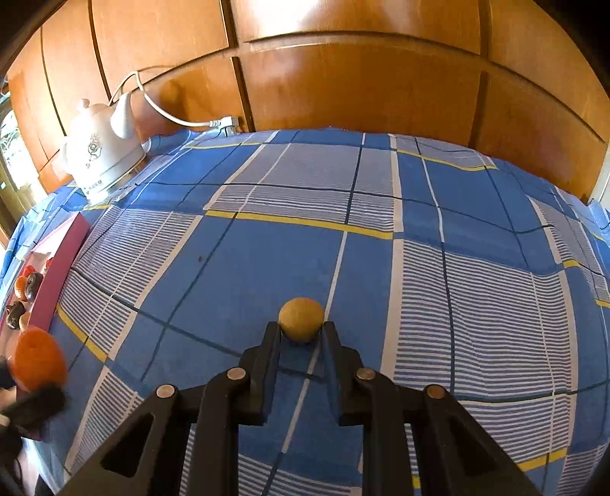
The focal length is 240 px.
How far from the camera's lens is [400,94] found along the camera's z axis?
0.254m

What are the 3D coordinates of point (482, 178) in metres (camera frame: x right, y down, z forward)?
(0.220, -0.106, 0.204)

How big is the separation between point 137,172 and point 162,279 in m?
0.300

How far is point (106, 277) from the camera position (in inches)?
6.51

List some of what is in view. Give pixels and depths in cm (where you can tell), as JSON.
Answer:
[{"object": "small round yellow-brown fruit", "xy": [301, 318], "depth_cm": 11.4}, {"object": "white cord", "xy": [176, 119]}, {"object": "wooden panel wall", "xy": [343, 76], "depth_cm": 25.8}]

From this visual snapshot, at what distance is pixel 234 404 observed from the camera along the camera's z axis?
0.215 ft

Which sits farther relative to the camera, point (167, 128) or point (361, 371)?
point (167, 128)

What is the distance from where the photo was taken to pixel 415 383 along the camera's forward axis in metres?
0.099

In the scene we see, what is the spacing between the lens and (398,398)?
0.209 feet

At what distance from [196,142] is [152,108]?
0.179m

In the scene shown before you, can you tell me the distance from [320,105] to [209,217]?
26.0cm

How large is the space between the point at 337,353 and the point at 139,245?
0.667ft

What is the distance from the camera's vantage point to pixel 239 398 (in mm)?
68

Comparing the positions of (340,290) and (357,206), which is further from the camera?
(357,206)

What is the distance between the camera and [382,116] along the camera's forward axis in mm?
293

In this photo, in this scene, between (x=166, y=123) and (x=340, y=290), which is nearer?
(x=340, y=290)

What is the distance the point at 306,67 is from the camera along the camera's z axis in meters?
0.259

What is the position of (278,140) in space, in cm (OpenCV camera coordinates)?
(-3.1, -17.7, 29.6)
